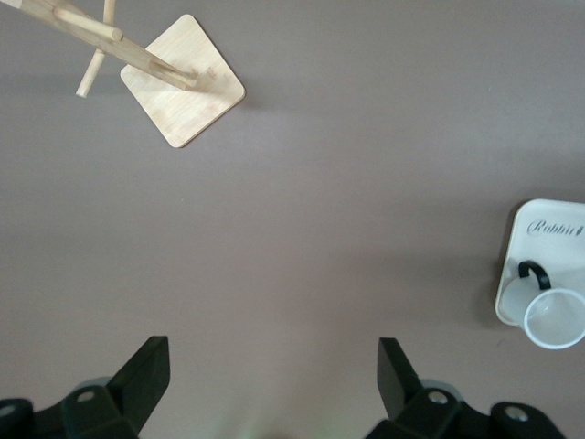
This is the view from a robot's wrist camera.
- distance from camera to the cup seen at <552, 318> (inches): 23
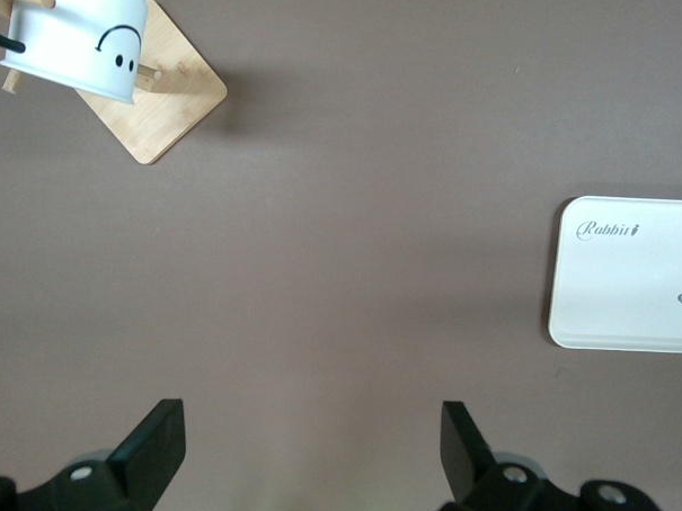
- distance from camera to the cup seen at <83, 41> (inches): 13
